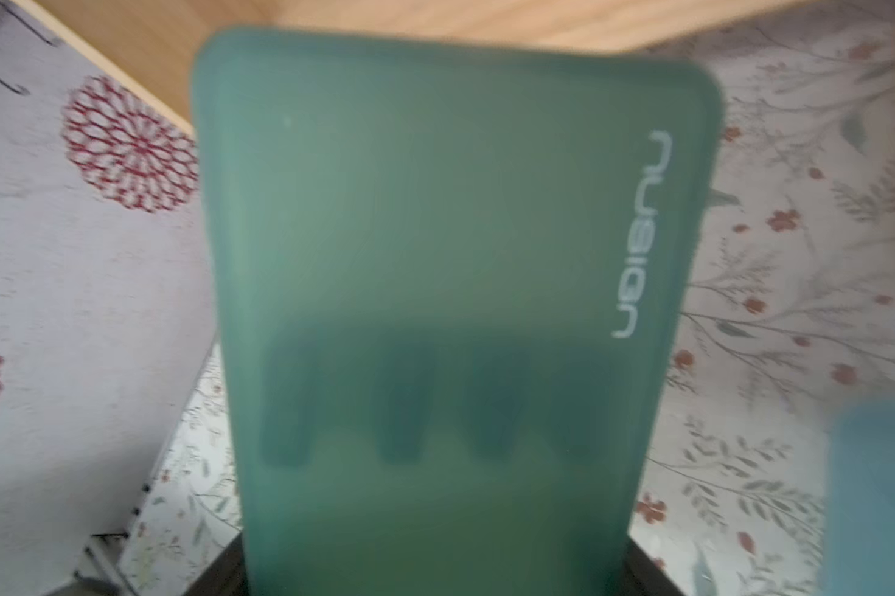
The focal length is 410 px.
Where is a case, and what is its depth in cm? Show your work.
Location: (438, 273)
Edges: (223, 354), (661, 389)
Span in the image = sqrt((661 - 223)**2 + (389 - 354)**2) = 439 px
Real span ~ 6.9 cm
Depth = focal length * real span / span in the image = 410 * 6.9 / 439 = 6.4 cm
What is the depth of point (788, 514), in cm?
22.3
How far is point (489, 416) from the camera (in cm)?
6.5
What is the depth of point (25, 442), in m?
0.51
